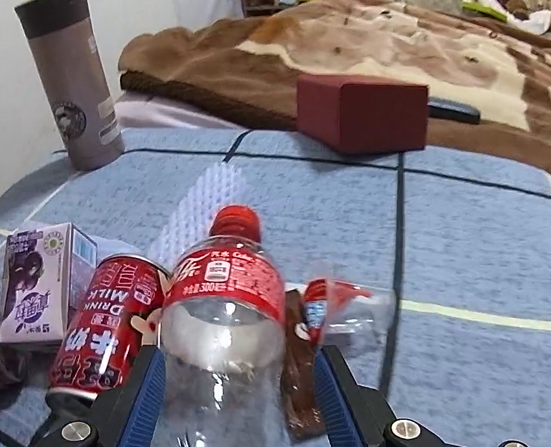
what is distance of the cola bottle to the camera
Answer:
6.0 inches
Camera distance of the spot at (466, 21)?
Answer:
49.5 inches
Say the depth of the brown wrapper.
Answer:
7.0 inches
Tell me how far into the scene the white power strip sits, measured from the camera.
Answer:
I can't answer that: there isn't a white power strip in the photo.
